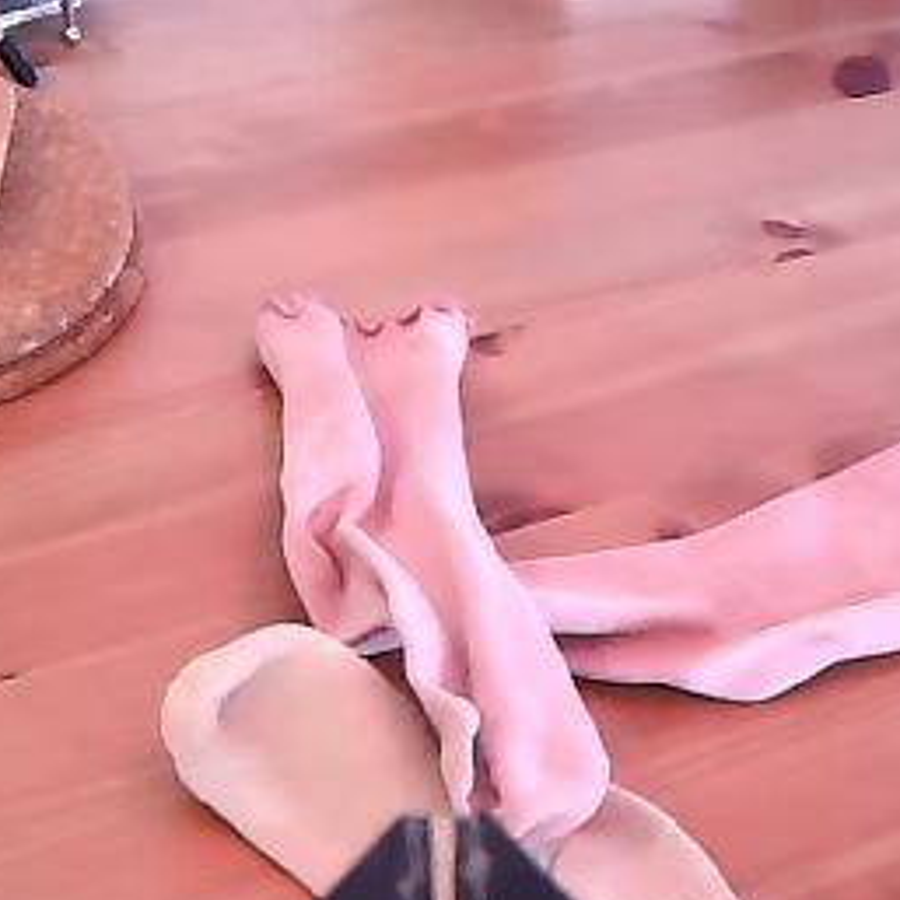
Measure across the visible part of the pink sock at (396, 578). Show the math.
Real size ≈ 5.4 cm
Edge pixels: (305, 608), (491, 548)
Size in the image = sqrt((491 - 305)^2 + (608 - 548)^2) = 195 px
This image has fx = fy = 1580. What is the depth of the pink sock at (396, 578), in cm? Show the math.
Distance from the camera = focal length * real size / size in the image = 1580 * 5.4 / 195 = 43.8 cm
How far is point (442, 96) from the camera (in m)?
0.683
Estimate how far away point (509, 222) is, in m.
0.617
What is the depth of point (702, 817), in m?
0.419
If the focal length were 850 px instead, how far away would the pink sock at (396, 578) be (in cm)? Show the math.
Distance from the camera = focal length * real size / size in the image = 850 * 5.4 / 195 = 23.5 cm
